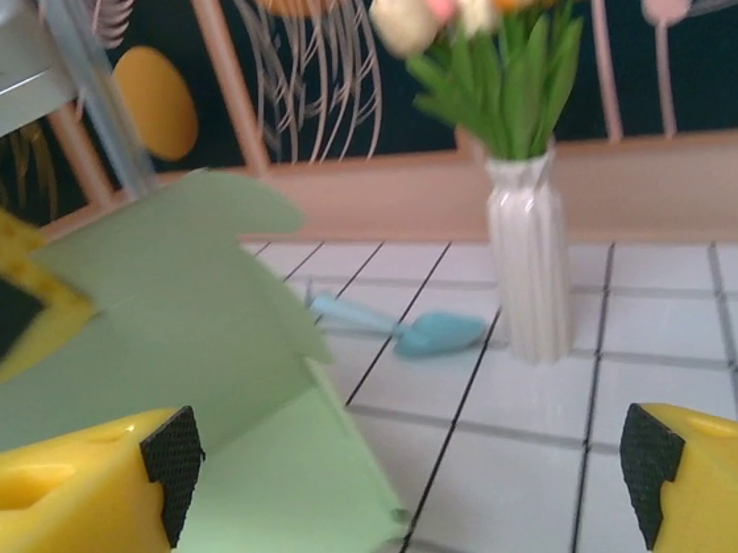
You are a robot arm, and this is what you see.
Input: Estimate the straight-line distance from the gripper tips to the blue spoon at x=413, y=329. I need it in meters. Leave out the unit.
Output: 0.430
